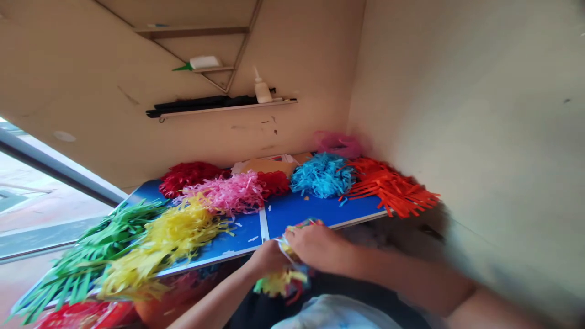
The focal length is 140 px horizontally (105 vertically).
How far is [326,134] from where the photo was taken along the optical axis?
29.88 inches

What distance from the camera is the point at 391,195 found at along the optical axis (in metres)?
0.529

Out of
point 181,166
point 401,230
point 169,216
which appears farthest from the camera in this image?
point 181,166

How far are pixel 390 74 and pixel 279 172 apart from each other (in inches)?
29.13

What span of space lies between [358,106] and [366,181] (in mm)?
502

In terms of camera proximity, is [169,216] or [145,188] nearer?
[169,216]

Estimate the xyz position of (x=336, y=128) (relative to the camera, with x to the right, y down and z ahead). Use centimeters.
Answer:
(23.7, -28.3, 85.7)

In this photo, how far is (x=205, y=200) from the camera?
0.547m

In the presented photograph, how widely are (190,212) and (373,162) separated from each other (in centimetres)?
75.8

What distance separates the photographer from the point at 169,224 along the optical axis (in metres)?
0.433

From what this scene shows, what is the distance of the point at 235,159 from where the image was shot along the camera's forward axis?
2.827 feet

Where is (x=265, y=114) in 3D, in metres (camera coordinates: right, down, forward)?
(-0.152, -0.323, 0.709)

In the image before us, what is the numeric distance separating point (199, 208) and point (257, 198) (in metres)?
0.196

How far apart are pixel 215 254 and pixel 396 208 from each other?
0.592m

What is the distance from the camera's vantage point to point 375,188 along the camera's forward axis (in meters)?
0.561

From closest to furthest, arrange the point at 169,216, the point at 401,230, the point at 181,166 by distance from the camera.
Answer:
the point at 169,216, the point at 401,230, the point at 181,166

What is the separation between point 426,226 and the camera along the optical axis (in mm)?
566

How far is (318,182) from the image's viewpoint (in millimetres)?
581

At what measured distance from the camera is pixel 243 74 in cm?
55.3

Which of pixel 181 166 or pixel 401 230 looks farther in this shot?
pixel 181 166

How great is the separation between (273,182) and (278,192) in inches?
2.53

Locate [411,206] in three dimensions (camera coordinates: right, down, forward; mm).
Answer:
(393, 188, 490)
